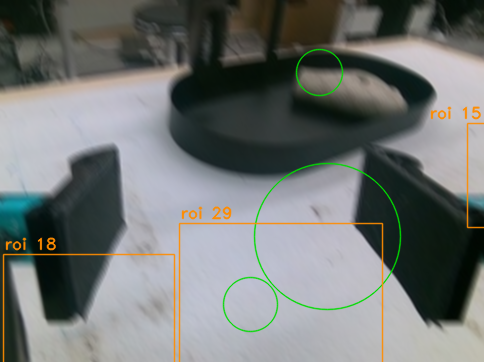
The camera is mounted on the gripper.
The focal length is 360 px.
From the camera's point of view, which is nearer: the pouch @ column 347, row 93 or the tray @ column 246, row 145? the tray
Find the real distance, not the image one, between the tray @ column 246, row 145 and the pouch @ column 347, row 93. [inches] approximately 6.1 in
